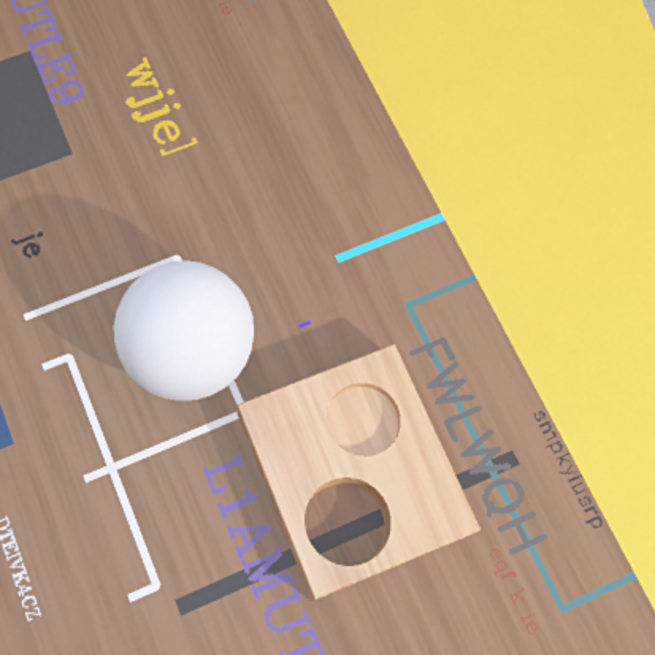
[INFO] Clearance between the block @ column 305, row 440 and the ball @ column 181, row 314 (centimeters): 1.0
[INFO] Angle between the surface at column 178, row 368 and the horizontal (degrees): 49
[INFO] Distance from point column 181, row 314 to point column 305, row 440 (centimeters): 8.7
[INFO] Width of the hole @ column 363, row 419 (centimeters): 3.6
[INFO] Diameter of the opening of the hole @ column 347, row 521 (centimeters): 4.0
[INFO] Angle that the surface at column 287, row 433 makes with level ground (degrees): 0
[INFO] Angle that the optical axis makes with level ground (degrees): 72
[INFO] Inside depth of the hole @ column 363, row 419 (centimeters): 0.7
